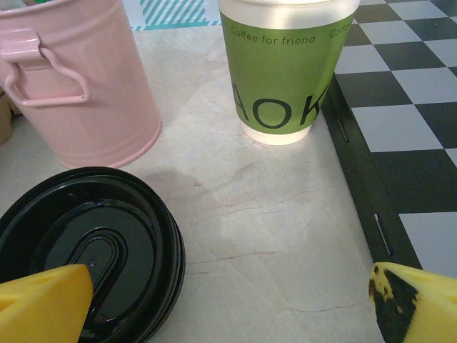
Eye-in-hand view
The range from the camera to the checkerboard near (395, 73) is 0.202m.
Aligning the fingers with the checkerboard, as seen in the wrist camera, takes a vertical move of 0.048m up.
You point straight at the lidless green-and-cream cup after moving 0.030m to the right and 0.068m up.
Counting only the direction the gripper points, the black lid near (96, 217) is ahead of the jaw tips by 0.057m.
